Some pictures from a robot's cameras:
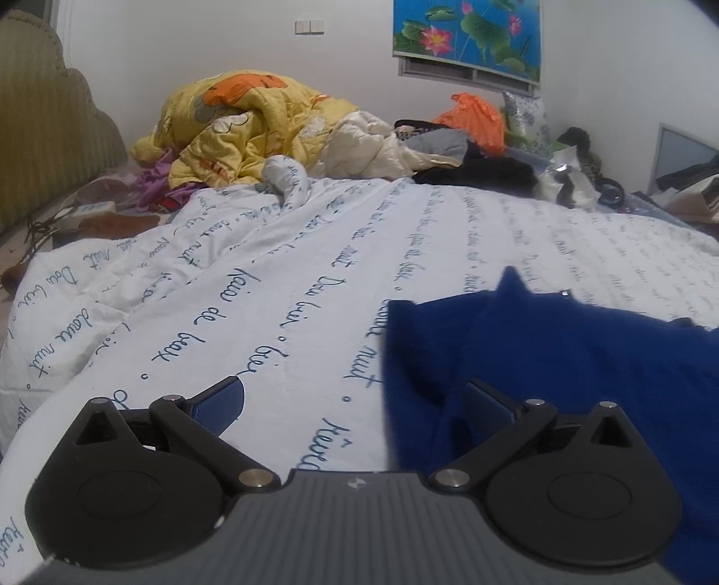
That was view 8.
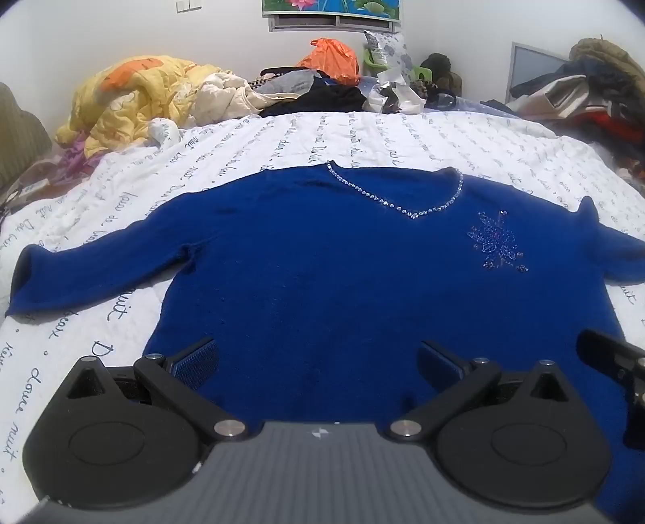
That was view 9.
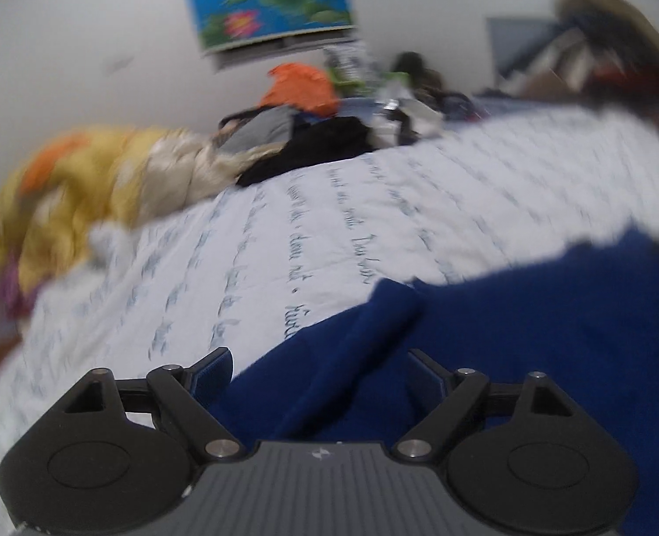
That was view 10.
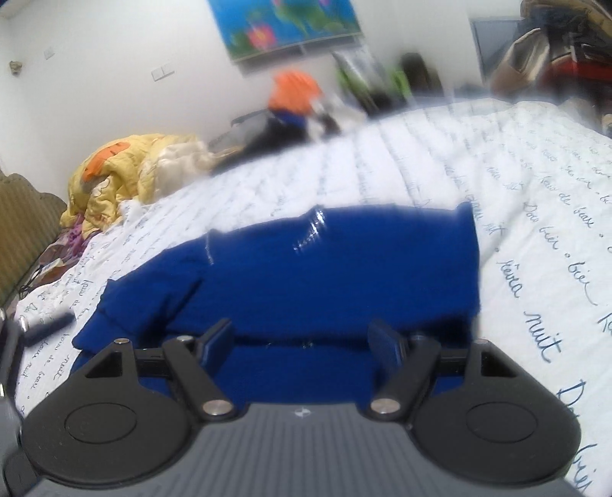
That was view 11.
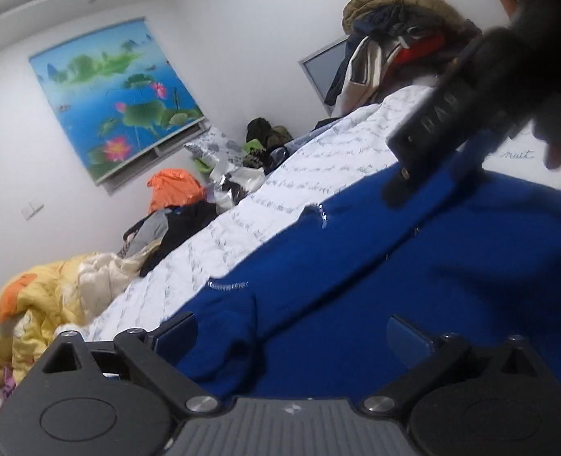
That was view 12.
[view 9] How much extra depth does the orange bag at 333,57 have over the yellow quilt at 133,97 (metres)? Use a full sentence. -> Depth-wise, the orange bag at 333,57 exceeds the yellow quilt at 133,97 by 0.6 m.
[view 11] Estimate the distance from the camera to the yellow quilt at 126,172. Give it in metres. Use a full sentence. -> The distance between the lens and the yellow quilt at 126,172 is 0.8 m.
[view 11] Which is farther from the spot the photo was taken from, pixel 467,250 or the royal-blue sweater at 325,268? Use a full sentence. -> Of the pair pixel 467,250 and the royal-blue sweater at 325,268, the one farther out is the royal-blue sweater at 325,268.
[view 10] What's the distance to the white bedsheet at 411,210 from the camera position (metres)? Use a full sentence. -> From where the picture was taken, the white bedsheet at 411,210 is about 0.4 m away.
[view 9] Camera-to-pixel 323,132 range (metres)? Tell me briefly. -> The camera's distance to pixel 323,132 comes out to 0.5 m.
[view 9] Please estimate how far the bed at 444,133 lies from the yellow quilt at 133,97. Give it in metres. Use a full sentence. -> The real-world distance between the bed at 444,133 and the yellow quilt at 133,97 is approximately 0.8 m.
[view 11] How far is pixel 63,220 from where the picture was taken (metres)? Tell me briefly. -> The photo places pixel 63,220 at a depth of 0.8 m.
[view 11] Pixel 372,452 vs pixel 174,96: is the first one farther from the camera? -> no
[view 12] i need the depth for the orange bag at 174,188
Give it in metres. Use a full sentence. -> The distance from the camera to the orange bag at 174,188 is 1.6 m.
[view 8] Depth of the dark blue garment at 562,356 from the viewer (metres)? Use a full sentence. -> Along the camera's viewing axis, the dark blue garment at 562,356 is 0.2 m out.
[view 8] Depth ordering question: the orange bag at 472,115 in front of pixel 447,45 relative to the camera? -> yes
